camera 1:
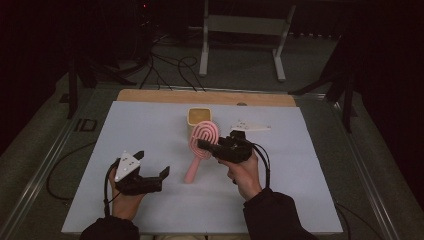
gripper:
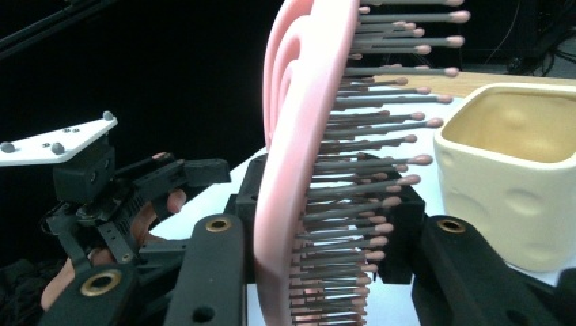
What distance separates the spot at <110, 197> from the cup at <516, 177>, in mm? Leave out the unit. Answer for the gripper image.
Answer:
267
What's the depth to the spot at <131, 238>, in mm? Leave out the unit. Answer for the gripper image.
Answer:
217
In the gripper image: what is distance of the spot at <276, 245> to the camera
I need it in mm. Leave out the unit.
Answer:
65
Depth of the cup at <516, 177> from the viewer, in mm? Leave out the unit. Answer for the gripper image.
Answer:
167
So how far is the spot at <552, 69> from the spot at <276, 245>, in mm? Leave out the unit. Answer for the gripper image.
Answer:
1723
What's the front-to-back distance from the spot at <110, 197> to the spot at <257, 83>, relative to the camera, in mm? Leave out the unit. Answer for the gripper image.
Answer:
976
